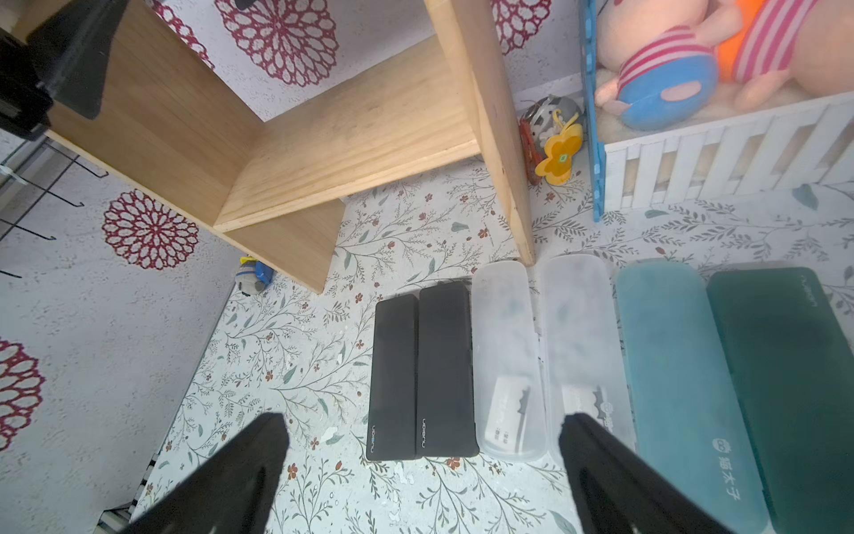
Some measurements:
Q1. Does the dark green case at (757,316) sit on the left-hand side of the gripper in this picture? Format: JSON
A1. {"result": false}

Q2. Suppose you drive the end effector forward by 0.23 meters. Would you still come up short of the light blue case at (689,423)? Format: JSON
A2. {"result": false}

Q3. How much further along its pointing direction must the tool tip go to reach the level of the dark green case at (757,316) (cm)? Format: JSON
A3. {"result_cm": 15.7}

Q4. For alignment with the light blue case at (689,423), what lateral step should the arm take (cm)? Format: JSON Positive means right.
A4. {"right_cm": 23.5}

